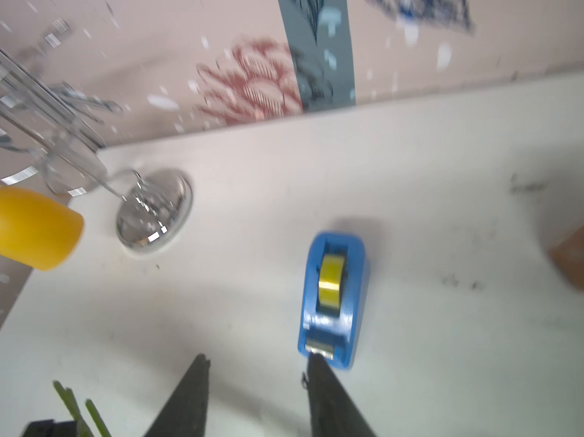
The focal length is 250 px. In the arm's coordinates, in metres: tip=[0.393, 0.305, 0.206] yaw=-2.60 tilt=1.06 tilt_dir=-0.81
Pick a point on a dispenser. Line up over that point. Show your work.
Dispenser: pixel (332, 300)
Going straight down, the gripper lands at: (328, 382)
Gap right in the image ~ 0.018 m
Gap up in the image ~ 0.059 m
Image right, in the arm's axes = (cos(yaw), sin(yaw)) = (cos(-2.60), sin(-2.60)) = (-0.857, -0.516)
Image up, in the arm's axes = (-sin(yaw), cos(yaw)) = (0.516, -0.857)
Move = gap right * image right + gap up * image up = 0.018 * (-0.857, -0.516) + 0.059 * (0.516, -0.857) = (0.015, -0.060) m
Goal = tip + move = (0.393, 0.305) + (0.015, -0.060) = (0.408, 0.245) m
Distance to move = sqrt(0.015**2 + (-0.060)**2) = 0.062 m
Lined up before moving (within 0.02 m)? 0.062 >= 0.02, so no
